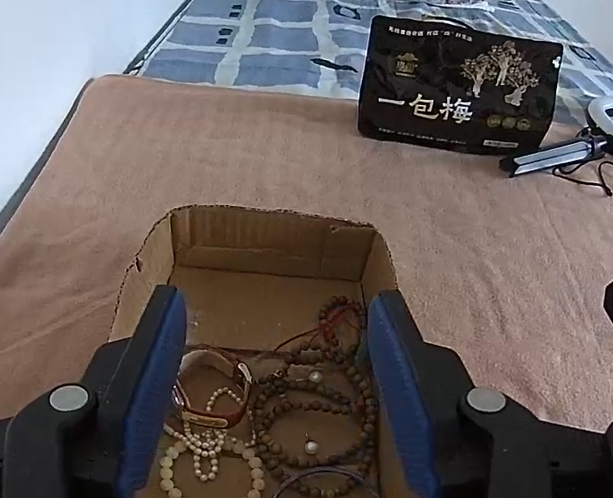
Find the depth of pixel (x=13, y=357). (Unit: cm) Its depth is about 32.7 cm.
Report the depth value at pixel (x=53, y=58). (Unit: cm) Roughly 49.7 cm.
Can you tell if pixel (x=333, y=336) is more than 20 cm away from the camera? yep
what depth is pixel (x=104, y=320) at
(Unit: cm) 36.7 cm, roughly.
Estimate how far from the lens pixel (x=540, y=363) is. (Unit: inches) It's roughly 15.0 in from the lens.
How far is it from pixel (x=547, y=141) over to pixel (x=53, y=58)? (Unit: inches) roughly 25.0 in
